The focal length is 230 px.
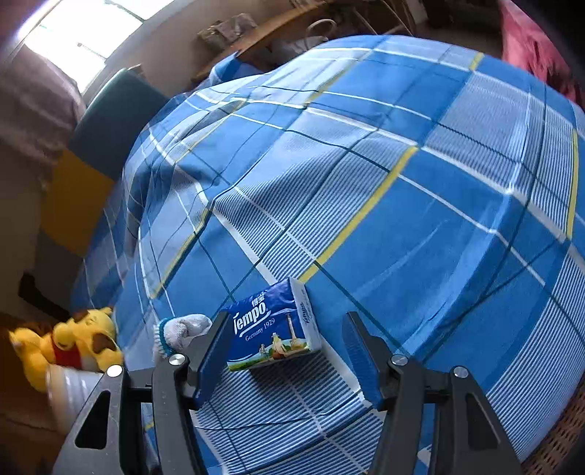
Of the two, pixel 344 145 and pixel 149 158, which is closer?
pixel 344 145

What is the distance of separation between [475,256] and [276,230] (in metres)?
0.16

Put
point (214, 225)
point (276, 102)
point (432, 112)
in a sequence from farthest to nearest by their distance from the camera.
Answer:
point (276, 102), point (214, 225), point (432, 112)

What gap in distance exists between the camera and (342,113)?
8.01 inches

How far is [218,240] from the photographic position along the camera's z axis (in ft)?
0.79

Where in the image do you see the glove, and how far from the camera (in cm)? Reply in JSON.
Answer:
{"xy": [183, 329], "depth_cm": 17.2}

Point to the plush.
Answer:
(73, 344)

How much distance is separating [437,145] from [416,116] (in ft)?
0.14

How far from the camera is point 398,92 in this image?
17.3 cm

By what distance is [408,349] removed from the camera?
0.371 feet

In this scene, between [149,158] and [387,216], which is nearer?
[387,216]

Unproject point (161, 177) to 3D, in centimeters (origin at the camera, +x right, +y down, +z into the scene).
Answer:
(-23.3, -14.3, 35.2)

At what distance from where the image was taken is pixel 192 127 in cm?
34.5

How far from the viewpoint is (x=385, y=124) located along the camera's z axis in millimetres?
173

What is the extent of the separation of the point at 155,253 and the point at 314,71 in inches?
15.20

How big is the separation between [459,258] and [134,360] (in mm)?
433

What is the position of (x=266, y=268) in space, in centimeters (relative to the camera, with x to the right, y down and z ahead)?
(-1.8, 1.2, 19.6)

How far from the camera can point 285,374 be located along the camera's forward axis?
0.15 meters

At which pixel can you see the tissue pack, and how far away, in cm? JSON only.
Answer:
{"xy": [272, 329], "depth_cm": 14.2}

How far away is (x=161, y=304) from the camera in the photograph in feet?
0.89
